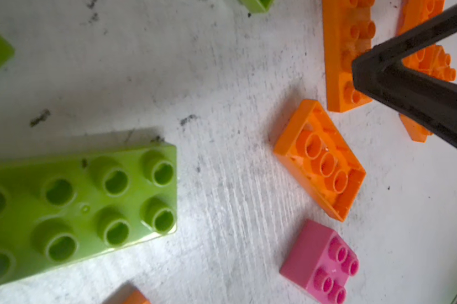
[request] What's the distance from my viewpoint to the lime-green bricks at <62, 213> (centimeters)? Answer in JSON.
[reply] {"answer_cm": 11}
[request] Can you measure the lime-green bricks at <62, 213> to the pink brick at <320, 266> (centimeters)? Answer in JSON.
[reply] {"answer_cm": 12}
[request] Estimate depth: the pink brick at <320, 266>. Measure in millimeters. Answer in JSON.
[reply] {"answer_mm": 186}
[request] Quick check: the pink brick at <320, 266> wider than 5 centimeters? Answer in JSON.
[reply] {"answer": false}
